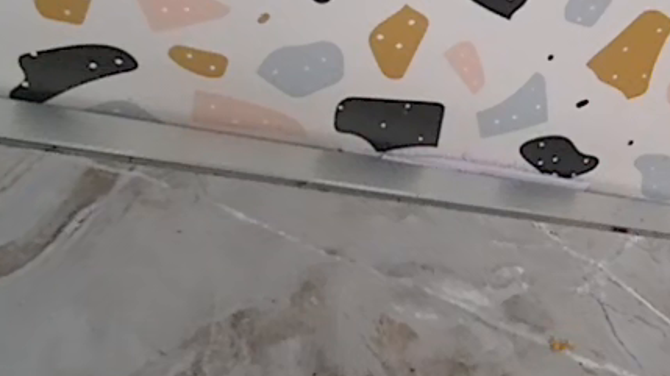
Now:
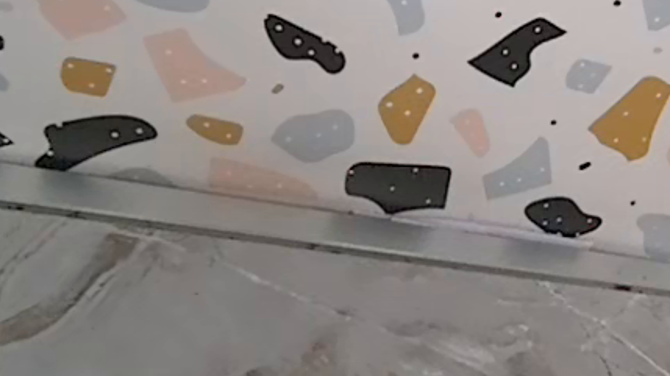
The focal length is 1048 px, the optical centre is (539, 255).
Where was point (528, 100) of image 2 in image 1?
[525, 33]
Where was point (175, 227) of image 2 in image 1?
[157, 162]
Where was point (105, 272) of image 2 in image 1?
[84, 208]
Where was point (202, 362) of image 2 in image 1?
[186, 302]
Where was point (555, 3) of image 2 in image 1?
out of view
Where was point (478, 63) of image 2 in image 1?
out of view
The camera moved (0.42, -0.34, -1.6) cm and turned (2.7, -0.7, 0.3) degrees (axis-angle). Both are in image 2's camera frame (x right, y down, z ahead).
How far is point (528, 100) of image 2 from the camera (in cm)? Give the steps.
In image 1: (525, 33)
Lens distortion: small, but non-square pixels can throw off triangulation
Estimated depth ~ 53.4 cm
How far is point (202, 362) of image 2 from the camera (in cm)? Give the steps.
In image 1: (186, 302)
Lens distortion: small, but non-square pixels can throw off triangulation
Estimated depth ~ 44.3 cm
